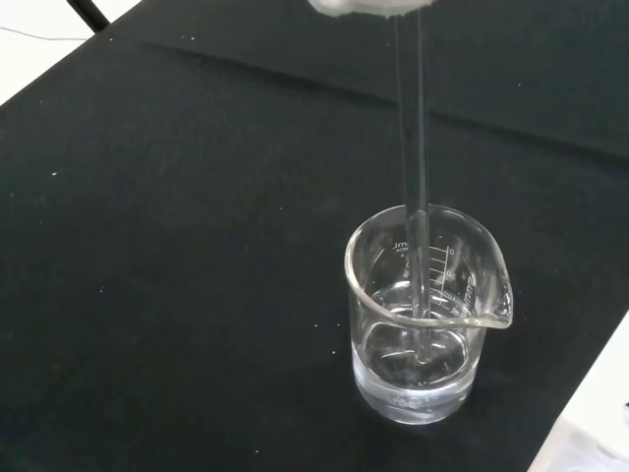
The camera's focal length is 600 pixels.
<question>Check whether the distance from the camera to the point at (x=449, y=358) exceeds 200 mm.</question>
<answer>yes</answer>
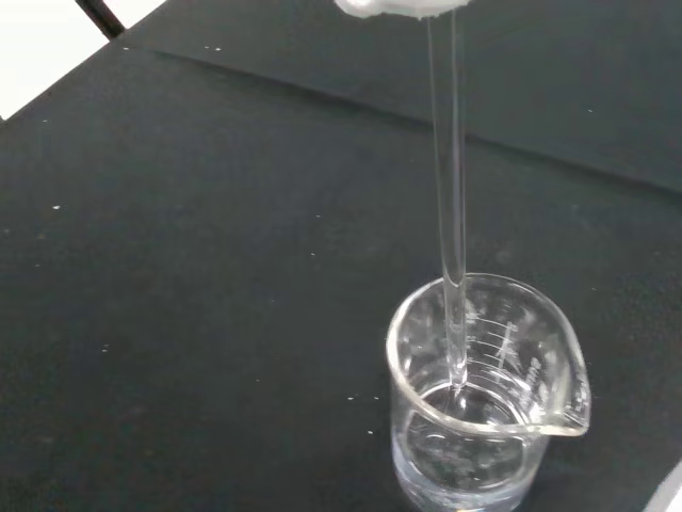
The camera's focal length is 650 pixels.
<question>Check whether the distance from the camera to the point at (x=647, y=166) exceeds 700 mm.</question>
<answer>no</answer>
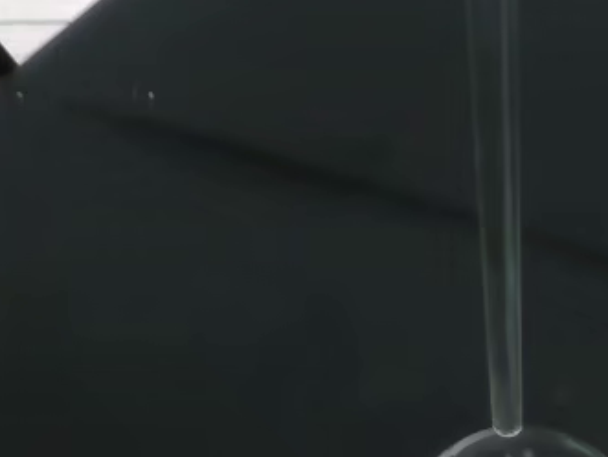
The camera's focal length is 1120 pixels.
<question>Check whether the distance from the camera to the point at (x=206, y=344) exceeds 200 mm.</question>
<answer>yes</answer>
